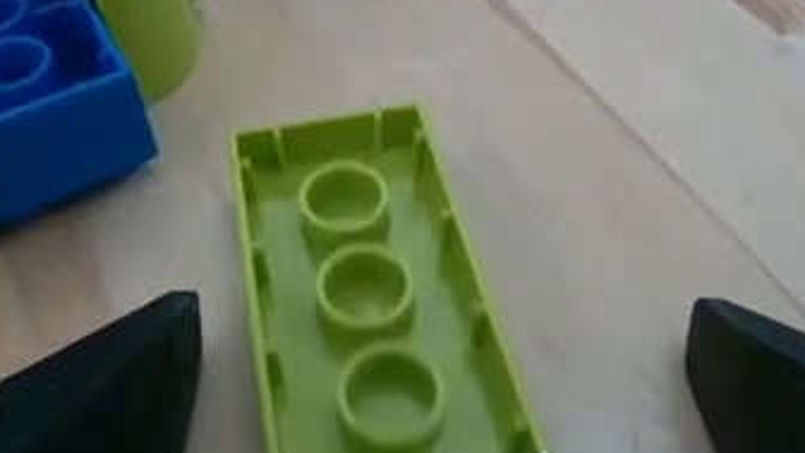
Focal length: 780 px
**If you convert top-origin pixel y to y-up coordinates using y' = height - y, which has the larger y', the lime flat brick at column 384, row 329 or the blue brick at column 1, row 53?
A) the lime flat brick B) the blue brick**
B

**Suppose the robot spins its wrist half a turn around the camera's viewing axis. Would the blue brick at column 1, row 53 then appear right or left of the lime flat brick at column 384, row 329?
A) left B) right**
B

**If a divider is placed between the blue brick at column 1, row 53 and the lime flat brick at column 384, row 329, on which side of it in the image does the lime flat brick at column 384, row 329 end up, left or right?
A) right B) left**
A

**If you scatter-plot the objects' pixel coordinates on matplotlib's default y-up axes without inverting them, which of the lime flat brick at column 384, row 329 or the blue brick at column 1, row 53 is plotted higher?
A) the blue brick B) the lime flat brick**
B

